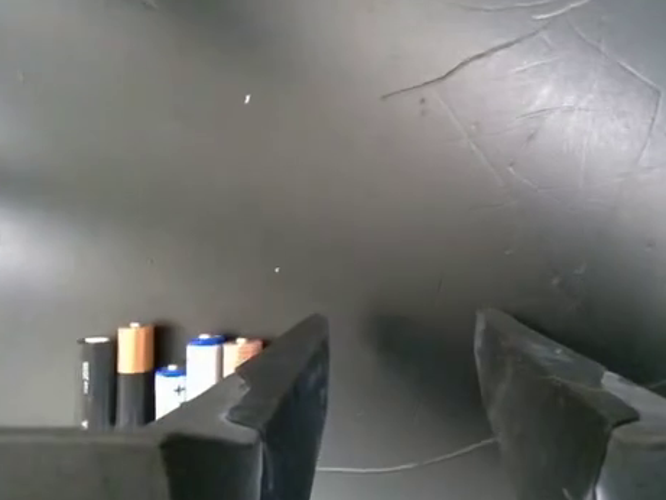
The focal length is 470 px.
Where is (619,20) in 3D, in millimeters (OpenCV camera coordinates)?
(54, -43, 84)

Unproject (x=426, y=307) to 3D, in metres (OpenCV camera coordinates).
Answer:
(0.020, 0.012, 0.100)

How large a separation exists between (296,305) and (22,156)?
105 millimetres

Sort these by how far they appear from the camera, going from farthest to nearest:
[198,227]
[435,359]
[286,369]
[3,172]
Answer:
[3,172], [198,227], [435,359], [286,369]

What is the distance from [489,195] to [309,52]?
54 mm

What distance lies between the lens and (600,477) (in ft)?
0.197

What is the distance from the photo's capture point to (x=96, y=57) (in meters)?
0.138

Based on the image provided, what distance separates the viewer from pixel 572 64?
3.45 inches

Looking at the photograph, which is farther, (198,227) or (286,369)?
(198,227)

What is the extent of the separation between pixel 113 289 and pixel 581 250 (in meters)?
0.120

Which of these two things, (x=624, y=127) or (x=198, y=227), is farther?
(x=198, y=227)

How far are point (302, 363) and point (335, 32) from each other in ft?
0.245

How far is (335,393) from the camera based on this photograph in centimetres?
10.8

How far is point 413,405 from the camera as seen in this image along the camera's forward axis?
101mm

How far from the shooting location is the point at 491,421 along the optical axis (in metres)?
0.095

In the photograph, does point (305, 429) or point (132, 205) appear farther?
point (132, 205)

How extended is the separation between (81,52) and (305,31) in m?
0.073

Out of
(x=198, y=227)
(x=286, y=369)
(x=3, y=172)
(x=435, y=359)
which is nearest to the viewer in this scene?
(x=286, y=369)

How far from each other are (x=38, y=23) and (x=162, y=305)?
0.316 feet

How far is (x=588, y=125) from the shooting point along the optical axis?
87 mm

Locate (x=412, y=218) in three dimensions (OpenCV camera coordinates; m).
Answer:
(0.017, -0.007, 0.101)

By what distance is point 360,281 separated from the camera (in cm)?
10.6

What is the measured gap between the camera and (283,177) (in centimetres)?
11.3
